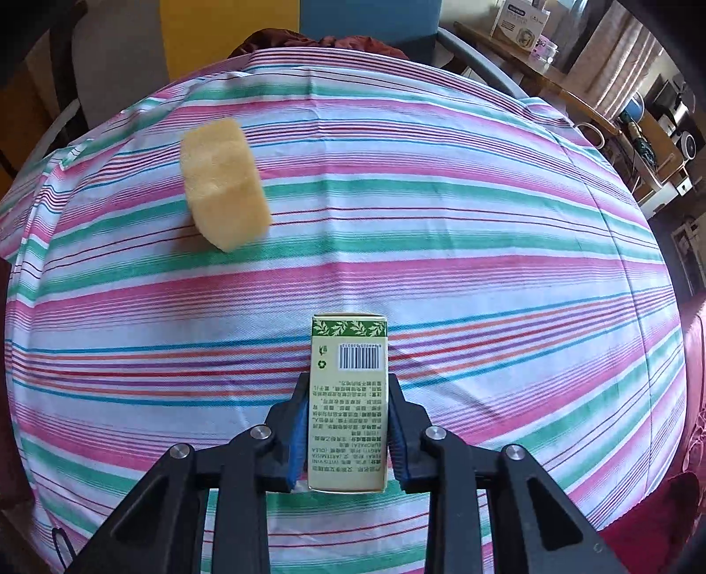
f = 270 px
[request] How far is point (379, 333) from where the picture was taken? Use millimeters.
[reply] Roughly 105 mm.
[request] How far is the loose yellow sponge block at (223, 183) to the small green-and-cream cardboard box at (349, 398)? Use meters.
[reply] Looks like 0.103 m.
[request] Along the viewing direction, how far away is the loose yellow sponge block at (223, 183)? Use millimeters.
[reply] Its depth is about 101 mm.
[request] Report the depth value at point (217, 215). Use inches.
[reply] That's 4.3 in.
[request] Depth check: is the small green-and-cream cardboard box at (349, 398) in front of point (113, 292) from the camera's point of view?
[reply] Yes
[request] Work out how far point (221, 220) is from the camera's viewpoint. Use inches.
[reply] Point (221, 220) sits about 4.5 in away.
